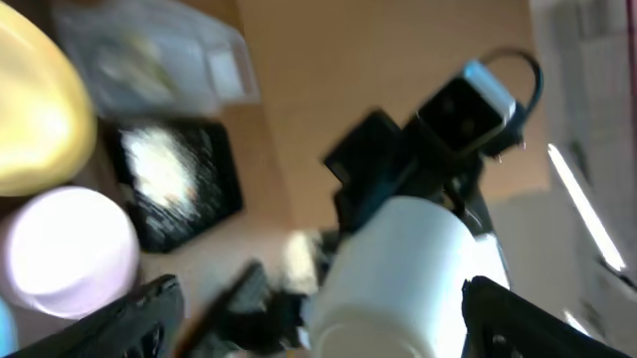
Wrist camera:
The yellow plate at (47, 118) lies roughly 15.5 in from the fingertips.
